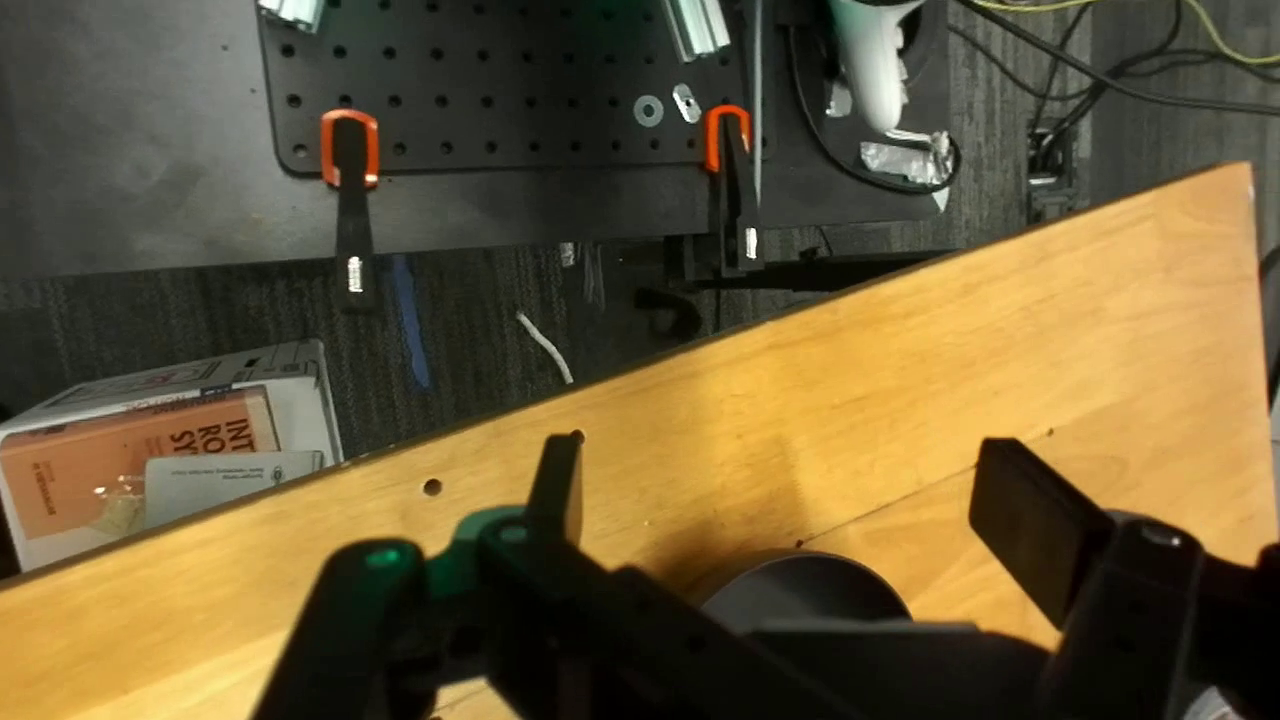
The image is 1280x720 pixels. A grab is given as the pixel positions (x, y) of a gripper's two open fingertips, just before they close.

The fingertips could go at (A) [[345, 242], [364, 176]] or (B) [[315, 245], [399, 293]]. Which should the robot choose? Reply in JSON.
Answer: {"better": "B", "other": "finger_hits_object"}

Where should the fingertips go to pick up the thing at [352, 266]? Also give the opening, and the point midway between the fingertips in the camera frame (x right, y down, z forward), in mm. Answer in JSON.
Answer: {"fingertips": [[317, 208], [390, 211]], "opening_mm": 38, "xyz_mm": [-159, -85, 405]}

